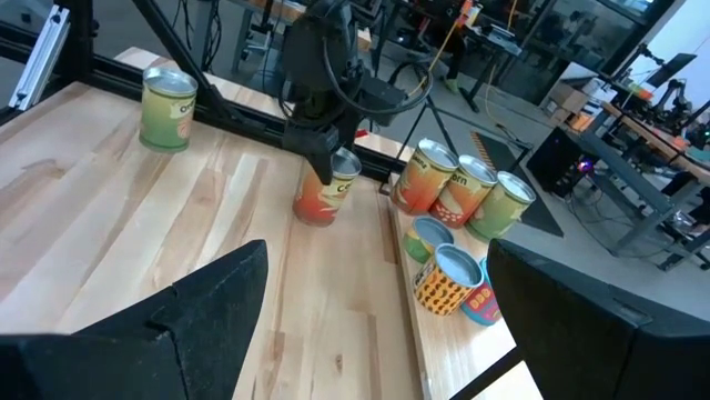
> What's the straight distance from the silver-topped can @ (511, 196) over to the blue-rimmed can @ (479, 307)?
It's about 18.8 centimeters.
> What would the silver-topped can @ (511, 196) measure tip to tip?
I'd guess 10.5 centimeters.
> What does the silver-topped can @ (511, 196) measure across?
Probably around 6.0 centimeters.
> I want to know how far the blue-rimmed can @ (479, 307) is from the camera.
About 43.3 centimeters from the camera.
